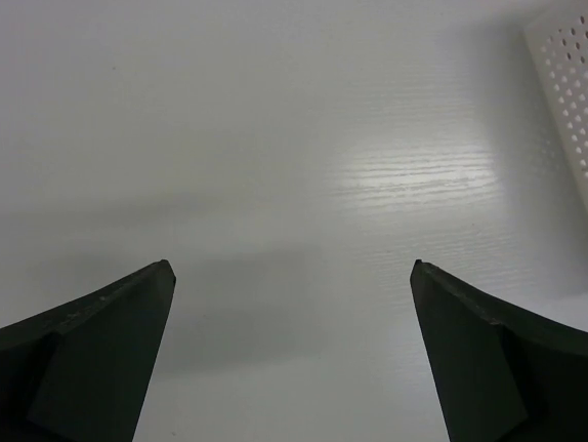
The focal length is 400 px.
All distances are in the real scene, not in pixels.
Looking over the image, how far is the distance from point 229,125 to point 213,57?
1.85 inches

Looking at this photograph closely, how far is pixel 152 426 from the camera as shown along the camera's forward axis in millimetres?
285

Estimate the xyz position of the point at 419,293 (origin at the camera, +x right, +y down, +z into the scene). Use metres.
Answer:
(0.043, 0.025, 0.137)

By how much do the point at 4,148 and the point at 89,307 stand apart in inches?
9.39

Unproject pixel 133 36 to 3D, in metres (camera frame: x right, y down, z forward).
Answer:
(-0.108, -0.125, 0.272)

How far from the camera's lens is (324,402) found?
11.27 inches

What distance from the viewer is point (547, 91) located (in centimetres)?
27.6

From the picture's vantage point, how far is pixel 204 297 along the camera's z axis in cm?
28.1

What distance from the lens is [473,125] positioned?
0.278 meters

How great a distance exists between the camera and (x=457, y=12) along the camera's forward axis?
27.4 cm

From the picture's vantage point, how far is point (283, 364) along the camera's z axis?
28.5 centimetres

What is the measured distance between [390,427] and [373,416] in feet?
0.050

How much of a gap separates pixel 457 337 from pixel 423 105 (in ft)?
0.697

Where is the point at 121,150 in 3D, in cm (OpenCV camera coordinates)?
(-11.7, -4.8, 27.6)

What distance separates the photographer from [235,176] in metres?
0.278

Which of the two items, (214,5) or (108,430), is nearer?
(108,430)

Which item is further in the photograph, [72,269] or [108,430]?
[72,269]

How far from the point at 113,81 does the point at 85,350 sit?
232mm

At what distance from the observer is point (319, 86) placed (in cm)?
27.6

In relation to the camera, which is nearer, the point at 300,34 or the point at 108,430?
the point at 108,430

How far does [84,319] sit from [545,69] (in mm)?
315
